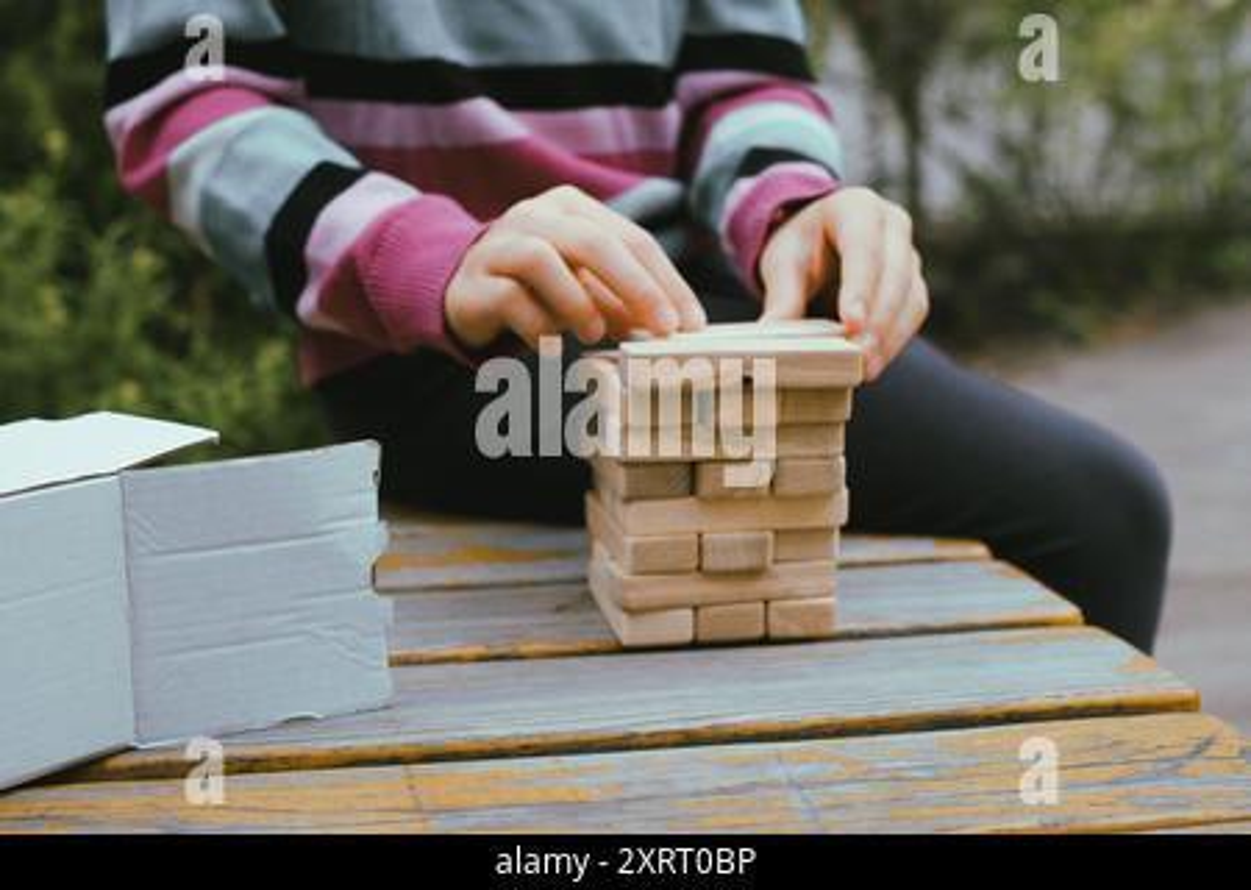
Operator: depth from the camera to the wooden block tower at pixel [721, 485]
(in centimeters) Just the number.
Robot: 92.2
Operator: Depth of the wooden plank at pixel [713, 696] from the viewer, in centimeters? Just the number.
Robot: 88.5
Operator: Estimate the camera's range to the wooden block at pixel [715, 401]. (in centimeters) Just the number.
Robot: 90.8
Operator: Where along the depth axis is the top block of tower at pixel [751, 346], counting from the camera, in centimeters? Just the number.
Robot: 90.9
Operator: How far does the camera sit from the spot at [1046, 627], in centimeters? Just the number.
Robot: 95.4
